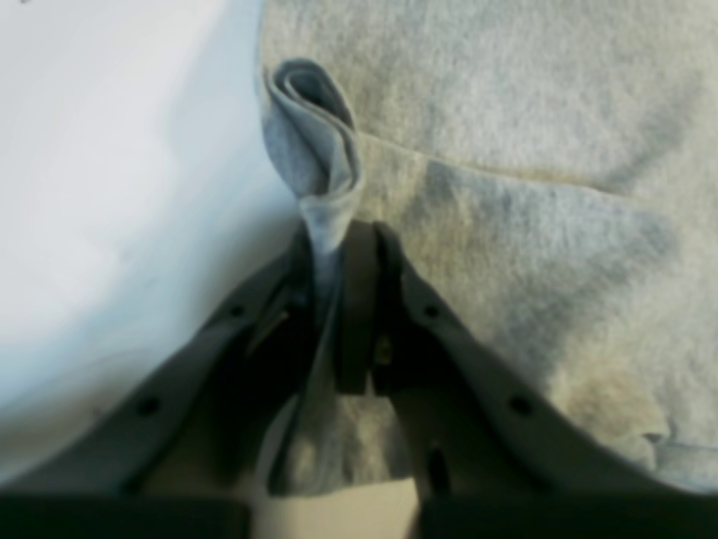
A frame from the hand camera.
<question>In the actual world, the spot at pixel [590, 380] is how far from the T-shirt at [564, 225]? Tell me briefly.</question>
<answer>That's roughly 5.8 cm.</answer>
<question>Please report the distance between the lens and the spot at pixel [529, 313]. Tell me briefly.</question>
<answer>The depth is 14.7 cm.</answer>
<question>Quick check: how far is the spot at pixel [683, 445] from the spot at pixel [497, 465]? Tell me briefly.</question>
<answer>15.1 cm</answer>
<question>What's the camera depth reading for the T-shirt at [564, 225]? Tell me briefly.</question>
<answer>15.4 cm from the camera.</answer>
